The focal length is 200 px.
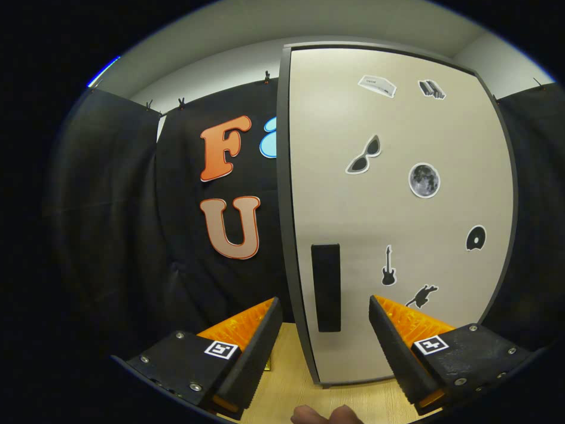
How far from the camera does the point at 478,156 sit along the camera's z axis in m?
0.151

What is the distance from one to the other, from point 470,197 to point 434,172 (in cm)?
6.7

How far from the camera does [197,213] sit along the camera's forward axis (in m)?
0.824

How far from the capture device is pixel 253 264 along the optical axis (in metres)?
0.758

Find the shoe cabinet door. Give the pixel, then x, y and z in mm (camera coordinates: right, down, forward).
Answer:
(403, 205), at (133, -10, 188)

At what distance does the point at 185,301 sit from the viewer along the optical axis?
79.1 cm

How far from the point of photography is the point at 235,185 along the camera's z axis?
766mm

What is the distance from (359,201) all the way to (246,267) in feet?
2.205

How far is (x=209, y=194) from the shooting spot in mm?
801

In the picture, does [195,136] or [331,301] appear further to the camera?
[195,136]

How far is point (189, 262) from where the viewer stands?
83.5cm

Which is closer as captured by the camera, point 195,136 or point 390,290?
point 390,290

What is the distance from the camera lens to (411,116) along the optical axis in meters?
0.173

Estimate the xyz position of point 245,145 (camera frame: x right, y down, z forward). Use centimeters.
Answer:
(-16.3, -31.1, 75.4)

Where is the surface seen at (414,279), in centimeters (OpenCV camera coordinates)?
(16.0, 9.8, 19.1)

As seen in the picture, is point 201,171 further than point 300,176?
Yes

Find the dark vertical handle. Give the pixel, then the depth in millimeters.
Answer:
(326, 287), 208 millimeters

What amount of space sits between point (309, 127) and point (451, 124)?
0.190m

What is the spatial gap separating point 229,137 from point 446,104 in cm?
78.7
